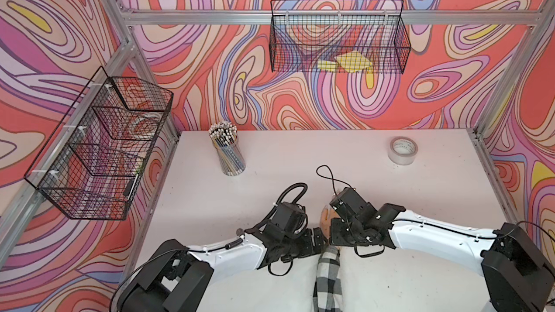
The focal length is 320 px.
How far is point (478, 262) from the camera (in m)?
0.479
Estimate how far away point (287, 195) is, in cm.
73.8
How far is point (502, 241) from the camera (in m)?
0.501
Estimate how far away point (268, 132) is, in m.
1.261
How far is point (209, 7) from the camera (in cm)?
91.1
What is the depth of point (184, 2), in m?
0.899
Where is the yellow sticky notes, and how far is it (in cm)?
(354, 62), 93.1 cm
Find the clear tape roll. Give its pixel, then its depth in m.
(402, 150), 1.162 m
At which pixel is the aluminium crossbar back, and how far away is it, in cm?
(128, 17), 89.5 cm
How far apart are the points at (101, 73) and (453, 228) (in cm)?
89.8
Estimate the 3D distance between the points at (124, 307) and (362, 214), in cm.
44.7
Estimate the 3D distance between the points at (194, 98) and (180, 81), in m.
0.074
